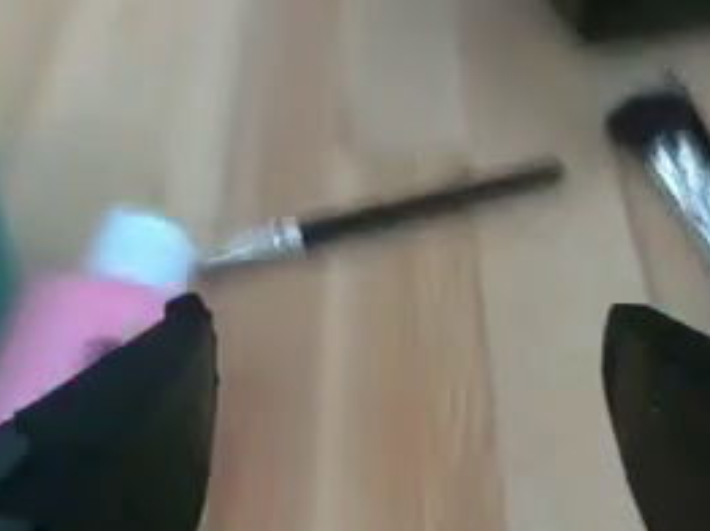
Input: If I'm looking through this camera, how far away is the bottle at column 88, row 310? Report lengths in cm.
Output: 19.7 cm.
Input: how wide would u say the white cap is
Report lengths in cm.
Output: 2.6 cm.
Input: Estimate the real-world distance between the white cap at column 142, row 250 and the bottle at column 88, row 310. Report lengths in cm.
Output: 2.4 cm.
